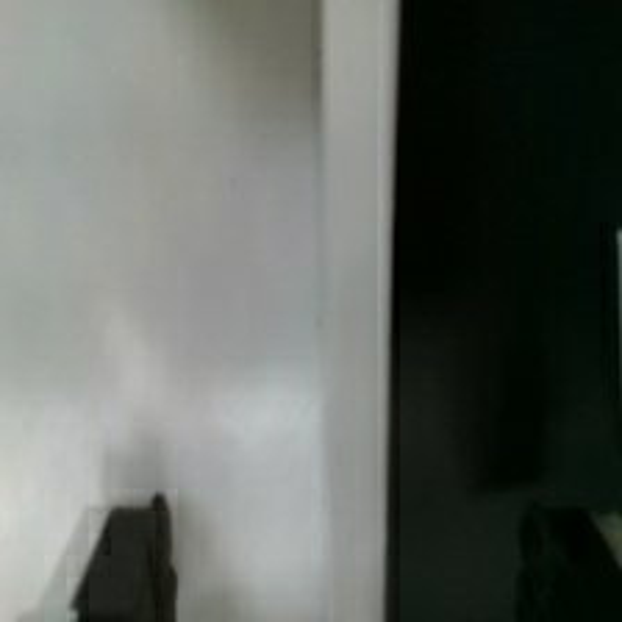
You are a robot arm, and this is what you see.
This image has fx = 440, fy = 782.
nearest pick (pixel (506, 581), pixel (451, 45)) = pixel (451, 45)
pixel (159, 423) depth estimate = 8.2cm
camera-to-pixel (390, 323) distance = 8.1cm
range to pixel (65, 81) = 6.9cm
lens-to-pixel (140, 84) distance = 6.9cm
